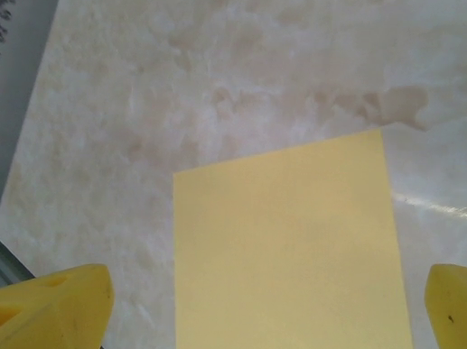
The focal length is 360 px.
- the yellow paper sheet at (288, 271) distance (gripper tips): 0.158 metres.
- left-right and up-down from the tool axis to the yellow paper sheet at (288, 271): Right: 0.014 metres; down: 0.110 metres.
